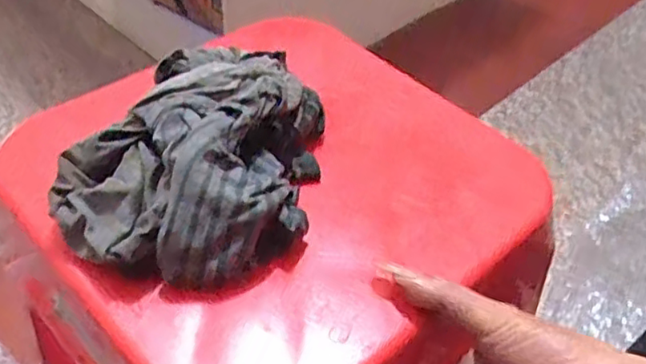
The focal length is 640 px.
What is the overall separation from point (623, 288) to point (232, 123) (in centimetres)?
80.6

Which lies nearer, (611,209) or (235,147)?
(235,147)

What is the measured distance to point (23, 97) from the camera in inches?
46.61

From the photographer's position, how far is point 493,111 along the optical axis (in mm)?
1211

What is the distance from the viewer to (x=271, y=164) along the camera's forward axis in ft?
1.316

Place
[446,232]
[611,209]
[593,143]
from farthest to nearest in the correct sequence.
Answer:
1. [593,143]
2. [611,209]
3. [446,232]

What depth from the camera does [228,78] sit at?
39.7cm

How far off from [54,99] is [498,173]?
3.260 ft

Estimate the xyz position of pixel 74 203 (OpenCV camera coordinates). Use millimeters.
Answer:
(-142, 12, 364)

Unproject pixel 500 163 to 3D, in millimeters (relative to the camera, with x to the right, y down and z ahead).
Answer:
(124, -13, 444)

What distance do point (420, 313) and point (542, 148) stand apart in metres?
0.903

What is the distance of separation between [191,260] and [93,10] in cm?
117.0

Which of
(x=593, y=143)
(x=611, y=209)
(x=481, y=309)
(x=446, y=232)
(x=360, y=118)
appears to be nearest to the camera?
(x=481, y=309)

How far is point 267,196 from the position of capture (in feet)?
1.196

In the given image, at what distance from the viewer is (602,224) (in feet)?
3.315

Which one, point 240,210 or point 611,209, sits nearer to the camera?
point 240,210

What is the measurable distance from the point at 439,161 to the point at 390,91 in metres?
0.081

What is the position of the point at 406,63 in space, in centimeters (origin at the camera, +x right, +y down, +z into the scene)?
(27.5, -38.9, 209.8)

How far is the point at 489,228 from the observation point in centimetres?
40.5

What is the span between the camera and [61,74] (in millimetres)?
1185

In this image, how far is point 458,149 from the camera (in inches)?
17.78

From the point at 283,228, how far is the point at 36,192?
0.162 meters

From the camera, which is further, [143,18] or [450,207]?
[143,18]
